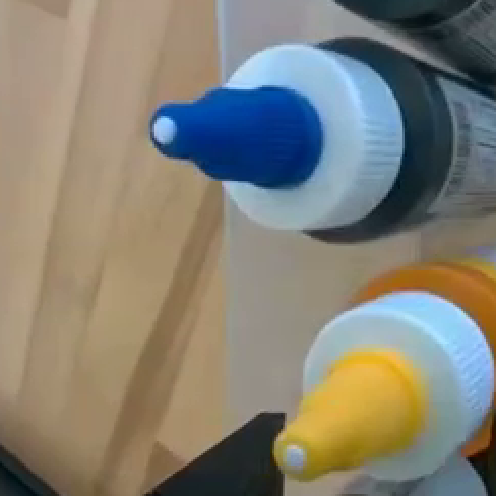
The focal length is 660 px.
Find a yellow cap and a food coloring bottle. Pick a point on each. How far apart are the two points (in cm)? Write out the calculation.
Yellow cap: pixel (358, 419), depth ≈ 8.9 cm
Food coloring bottle: pixel (354, 143), depth ≈ 9.3 cm
Difference in the image plane ≈ 3.8 cm
Depth difference = 9.3 - 8.9 = 0.4 cm
Straight-line distance = √(difference in the image plane² + depth difference²) = √(3.8² + 0.4²) = 3.8 cm
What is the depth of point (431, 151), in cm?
10.8
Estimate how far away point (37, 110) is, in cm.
25.8
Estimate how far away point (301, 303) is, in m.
0.22
